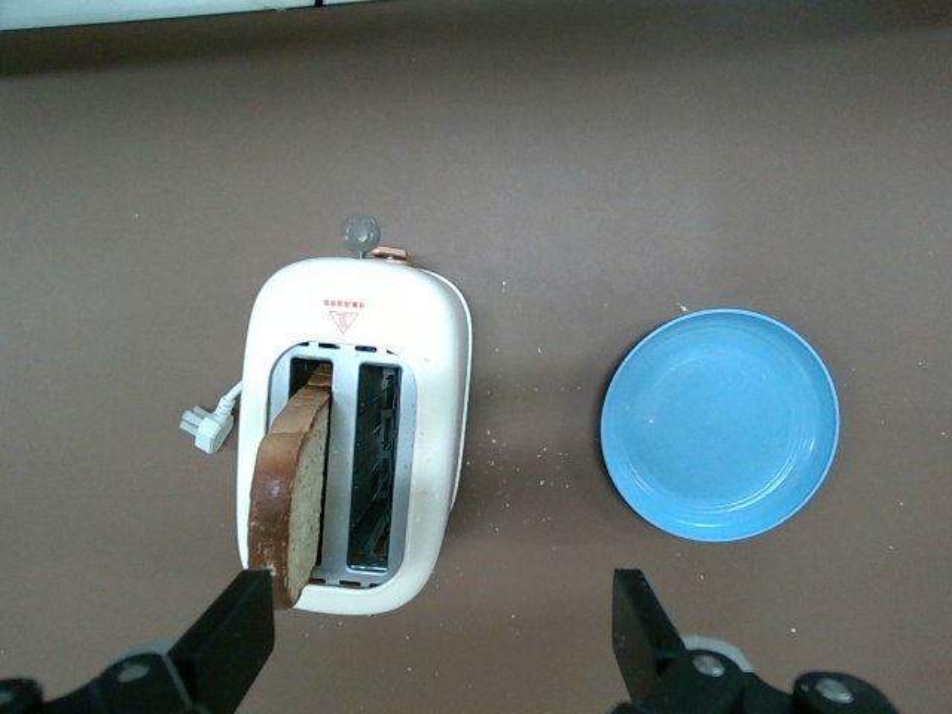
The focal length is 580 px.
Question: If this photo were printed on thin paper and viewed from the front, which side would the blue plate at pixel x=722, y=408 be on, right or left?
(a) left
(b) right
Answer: (b) right

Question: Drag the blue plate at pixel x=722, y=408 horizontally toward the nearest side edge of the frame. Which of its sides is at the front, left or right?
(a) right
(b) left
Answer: (a) right

